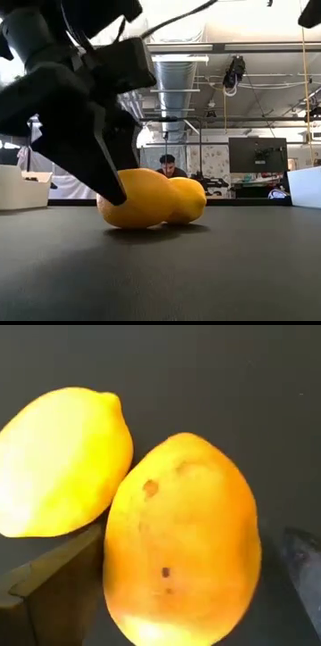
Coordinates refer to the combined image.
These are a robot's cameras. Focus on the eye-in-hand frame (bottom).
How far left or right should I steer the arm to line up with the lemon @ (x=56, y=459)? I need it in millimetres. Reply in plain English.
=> The sideways correction needed to align the end effector with the lemon @ (x=56, y=459) is 50 millimetres left.
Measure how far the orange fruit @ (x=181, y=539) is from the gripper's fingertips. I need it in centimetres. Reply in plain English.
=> The gap from the gripper tips to the orange fruit @ (x=181, y=539) is around 2.7 centimetres.
